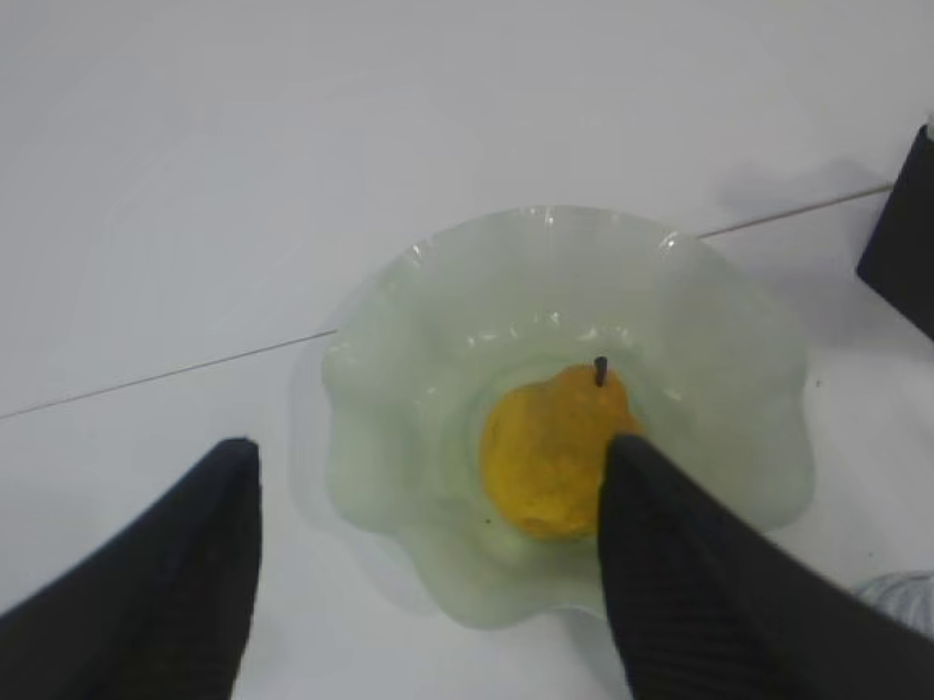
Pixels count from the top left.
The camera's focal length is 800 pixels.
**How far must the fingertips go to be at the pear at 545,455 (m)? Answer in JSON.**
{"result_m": 0.218}

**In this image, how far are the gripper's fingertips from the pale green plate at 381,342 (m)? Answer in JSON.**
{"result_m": 0.285}

